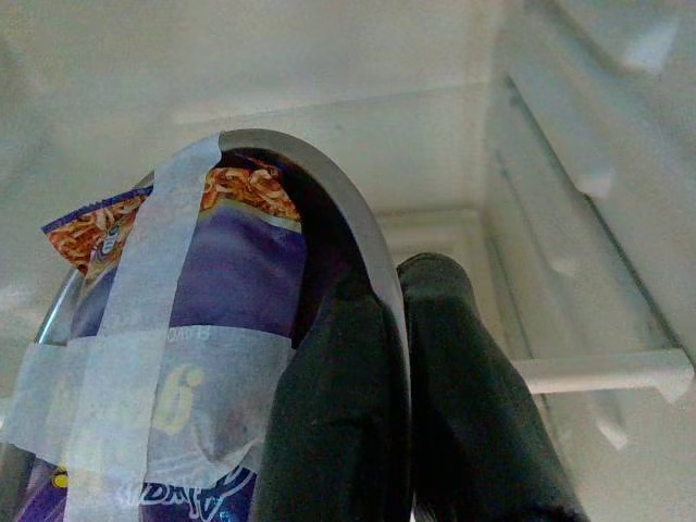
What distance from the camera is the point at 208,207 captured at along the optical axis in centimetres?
12.0

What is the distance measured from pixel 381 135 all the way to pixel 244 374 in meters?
0.261

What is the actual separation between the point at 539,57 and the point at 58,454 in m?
0.248

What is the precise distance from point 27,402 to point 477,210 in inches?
12.76

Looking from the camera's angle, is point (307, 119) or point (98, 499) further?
point (307, 119)

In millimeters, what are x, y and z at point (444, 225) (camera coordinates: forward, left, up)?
(379, -84, 26)

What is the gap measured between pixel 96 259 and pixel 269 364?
7.7cm

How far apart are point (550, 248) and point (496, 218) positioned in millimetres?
107

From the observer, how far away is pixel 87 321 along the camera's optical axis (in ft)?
0.412

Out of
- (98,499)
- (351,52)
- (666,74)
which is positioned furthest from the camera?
(351,52)

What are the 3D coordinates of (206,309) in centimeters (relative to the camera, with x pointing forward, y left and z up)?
(10.5, 3.4, -1.3)

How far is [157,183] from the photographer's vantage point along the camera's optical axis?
13.3cm

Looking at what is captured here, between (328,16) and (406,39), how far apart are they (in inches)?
1.95

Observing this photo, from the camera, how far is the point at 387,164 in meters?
0.347

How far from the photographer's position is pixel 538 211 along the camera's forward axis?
0.787ft

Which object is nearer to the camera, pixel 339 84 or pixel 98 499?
pixel 98 499

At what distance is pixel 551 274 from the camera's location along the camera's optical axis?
231mm

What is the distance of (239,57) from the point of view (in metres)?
0.288

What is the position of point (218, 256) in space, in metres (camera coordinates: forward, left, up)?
(0.111, 0.033, 0.000)

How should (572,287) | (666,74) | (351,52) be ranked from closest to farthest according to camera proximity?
(666,74) < (572,287) < (351,52)

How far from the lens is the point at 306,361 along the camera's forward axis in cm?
6.6

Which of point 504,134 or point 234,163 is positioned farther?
point 504,134

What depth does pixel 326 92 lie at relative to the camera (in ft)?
0.984
